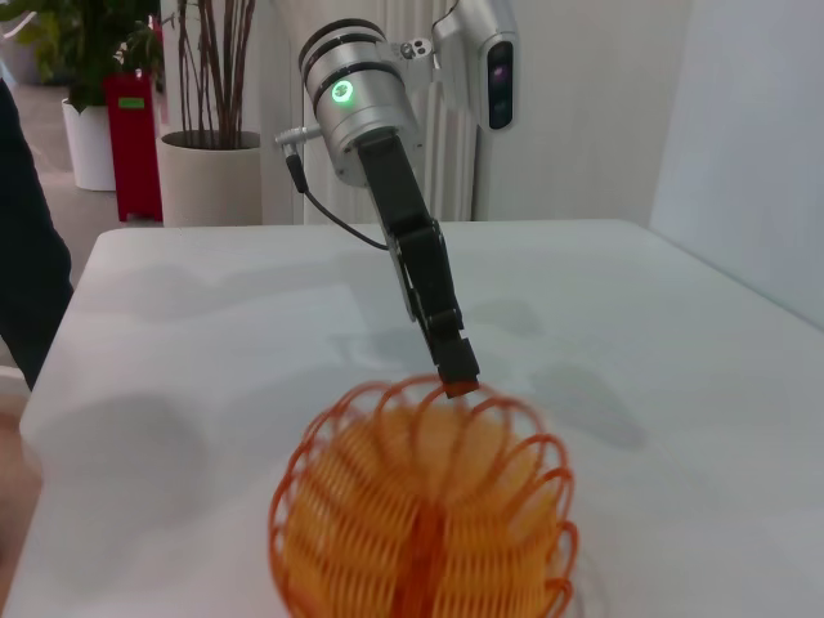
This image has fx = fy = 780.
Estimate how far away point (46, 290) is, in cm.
127.1
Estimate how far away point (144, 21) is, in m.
3.459
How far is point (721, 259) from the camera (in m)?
0.763
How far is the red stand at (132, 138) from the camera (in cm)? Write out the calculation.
Real size ≈ 56.4 cm
Edges: (127, 74), (138, 214)
Size in pixels = √((138 − 127)² + (214 − 74)²) = 140 px
Distance from the camera = focal length × real size / size in pixels = 780 × 56.4 / 140 = 314.2 cm
